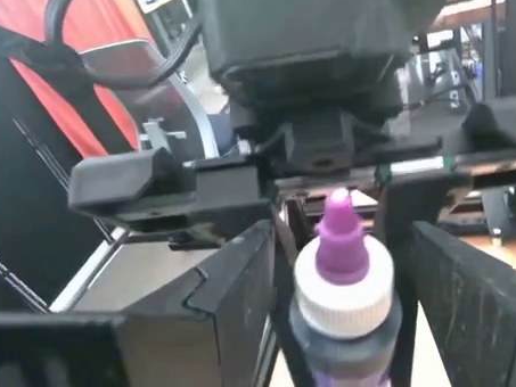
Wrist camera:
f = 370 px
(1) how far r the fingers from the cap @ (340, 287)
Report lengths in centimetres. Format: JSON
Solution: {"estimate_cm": 1.6}
